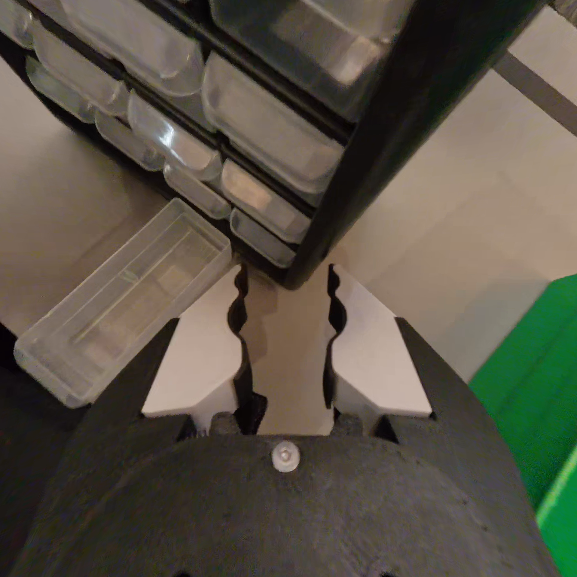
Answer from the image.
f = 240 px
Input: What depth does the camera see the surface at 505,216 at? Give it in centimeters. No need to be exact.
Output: 27 cm.
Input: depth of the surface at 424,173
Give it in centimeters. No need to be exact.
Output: 27 cm.
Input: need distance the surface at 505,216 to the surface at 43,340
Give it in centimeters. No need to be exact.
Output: 46 cm.
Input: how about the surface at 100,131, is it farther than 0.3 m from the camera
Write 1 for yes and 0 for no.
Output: 0
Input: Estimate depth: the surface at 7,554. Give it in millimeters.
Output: 167 mm.
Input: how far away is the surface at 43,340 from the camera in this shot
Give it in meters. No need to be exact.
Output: 0.19 m.
